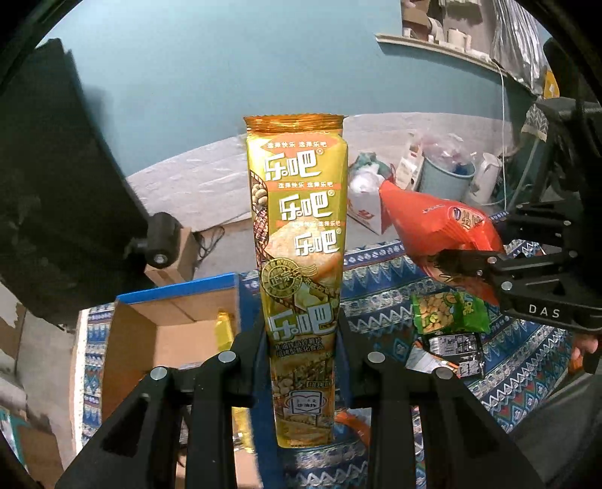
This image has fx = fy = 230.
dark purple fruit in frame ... No.
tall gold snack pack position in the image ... x=299, y=263
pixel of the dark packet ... x=455, y=346
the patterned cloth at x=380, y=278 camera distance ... 0.37 metres.
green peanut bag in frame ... Yes.
